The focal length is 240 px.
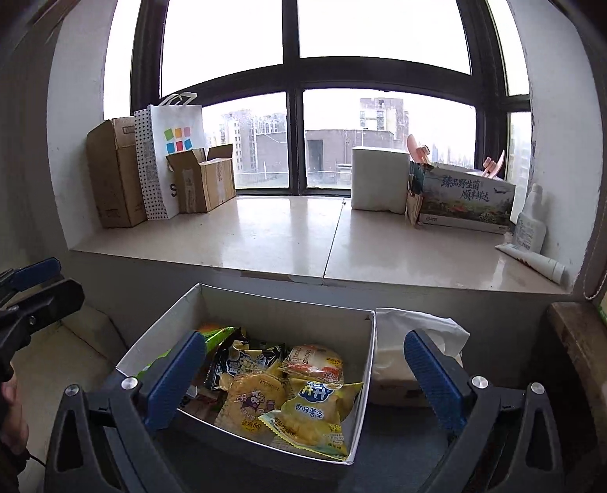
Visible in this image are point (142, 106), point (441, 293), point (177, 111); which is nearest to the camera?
point (441, 293)

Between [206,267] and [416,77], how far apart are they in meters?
0.867

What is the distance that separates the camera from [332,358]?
1.003 ft

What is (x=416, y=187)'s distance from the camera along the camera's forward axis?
0.567m

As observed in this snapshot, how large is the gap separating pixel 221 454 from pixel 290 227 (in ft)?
1.588

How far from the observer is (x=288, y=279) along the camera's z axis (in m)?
0.384

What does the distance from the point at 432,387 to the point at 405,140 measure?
2.872 feet

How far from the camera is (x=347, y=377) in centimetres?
32.3

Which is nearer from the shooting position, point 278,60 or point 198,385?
point 198,385

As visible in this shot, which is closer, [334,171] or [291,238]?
[291,238]

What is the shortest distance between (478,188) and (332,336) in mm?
540

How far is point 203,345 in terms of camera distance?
4.08 inches

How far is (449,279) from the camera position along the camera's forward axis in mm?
346

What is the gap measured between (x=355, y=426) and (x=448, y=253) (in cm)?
39.7

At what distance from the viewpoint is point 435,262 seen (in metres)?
0.399

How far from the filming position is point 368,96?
2.356 feet

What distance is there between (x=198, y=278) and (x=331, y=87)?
75.6 centimetres

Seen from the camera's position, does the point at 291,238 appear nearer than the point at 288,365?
No

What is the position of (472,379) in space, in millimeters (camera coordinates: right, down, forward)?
(62, 47, 60)

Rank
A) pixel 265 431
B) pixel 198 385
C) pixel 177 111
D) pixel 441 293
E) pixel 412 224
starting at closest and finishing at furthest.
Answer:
pixel 265 431 < pixel 198 385 < pixel 441 293 < pixel 412 224 < pixel 177 111

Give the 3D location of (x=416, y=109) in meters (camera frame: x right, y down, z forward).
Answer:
(0.407, -0.504, 0.696)

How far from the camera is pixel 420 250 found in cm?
44.6

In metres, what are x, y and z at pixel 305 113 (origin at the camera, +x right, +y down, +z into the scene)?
(0.007, -0.493, 0.793)
